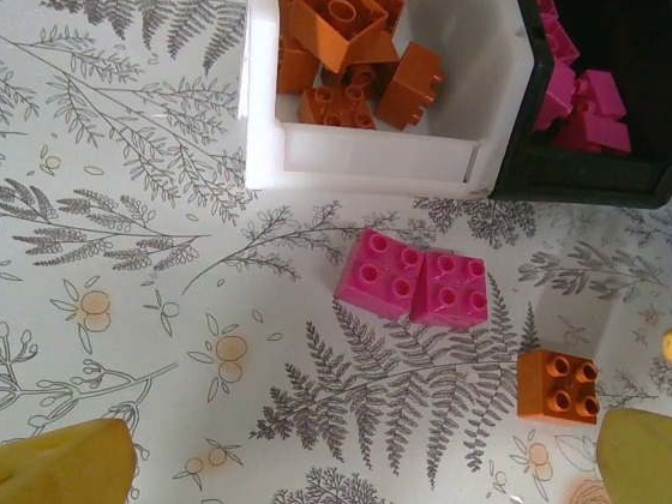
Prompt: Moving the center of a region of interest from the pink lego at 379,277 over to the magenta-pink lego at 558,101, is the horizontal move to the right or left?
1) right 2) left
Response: 1)

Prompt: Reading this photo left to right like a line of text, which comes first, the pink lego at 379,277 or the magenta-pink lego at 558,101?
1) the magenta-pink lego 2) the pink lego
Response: 2)

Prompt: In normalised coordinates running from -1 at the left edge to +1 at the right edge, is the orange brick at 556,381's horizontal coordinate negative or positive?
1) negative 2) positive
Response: 2)

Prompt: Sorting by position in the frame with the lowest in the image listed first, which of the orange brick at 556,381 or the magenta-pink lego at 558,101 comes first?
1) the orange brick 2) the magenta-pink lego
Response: 1)

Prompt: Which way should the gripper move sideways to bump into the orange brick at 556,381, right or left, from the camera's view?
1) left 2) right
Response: 2)

